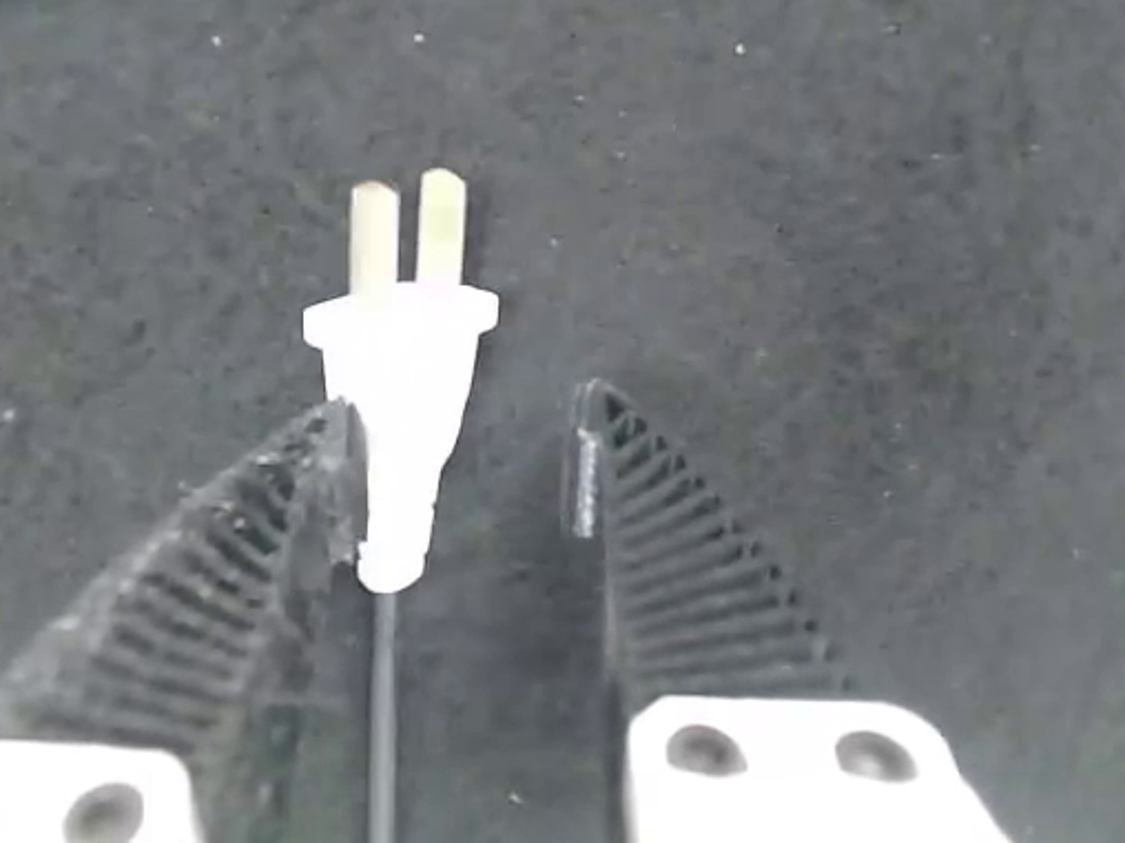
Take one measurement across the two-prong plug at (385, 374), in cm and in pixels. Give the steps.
Real span ≈ 2.0 cm
Opposite edges: (321, 355), (468, 399)
Span in the image = sqrt((468 - 321)^2 + (399 - 355)^2) = 153 px
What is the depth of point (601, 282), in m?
0.134
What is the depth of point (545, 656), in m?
0.140
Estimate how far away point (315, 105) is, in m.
0.123
